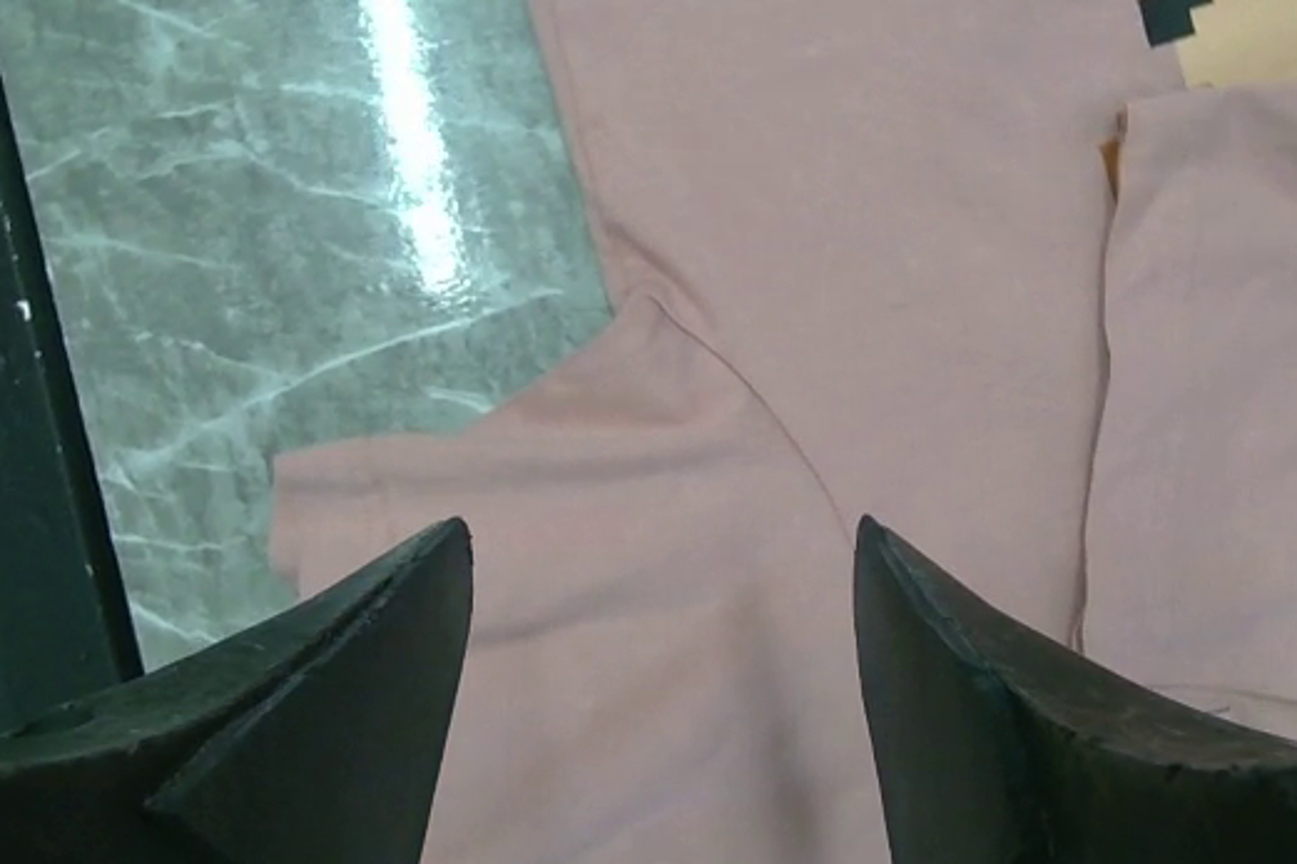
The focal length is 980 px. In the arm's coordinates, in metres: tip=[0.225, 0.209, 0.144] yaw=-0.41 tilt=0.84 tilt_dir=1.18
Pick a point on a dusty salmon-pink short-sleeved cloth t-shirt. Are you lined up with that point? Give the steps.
Dusty salmon-pink short-sleeved cloth t-shirt: at (847, 63)
Spot straight below the gripper: (689, 474)
Error right in the image ≈ 0.044 m
Error up in the image ≈ 0.116 m
Image right, in the arm's axes = (cos(yaw), sin(yaw)) = (cos(-0.41), sin(-0.41)) = (0.917, -0.399)
Image up, in the arm's axes = (-sin(yaw), cos(yaw)) = (0.399, 0.917)
Move = error right × image right + error up × image up = 0.044 × (0.917, -0.399) + 0.116 × (0.399, 0.917) = (0.087, 0.089) m
Target = tip + move = (0.225, 0.209) + (0.087, 0.089) = (0.312, 0.298) m
Length of the move = √(0.087² + 0.089²) = 0.124 m
Lined up (within 0.02 m)? 0.124 ≥ 0.02, so no
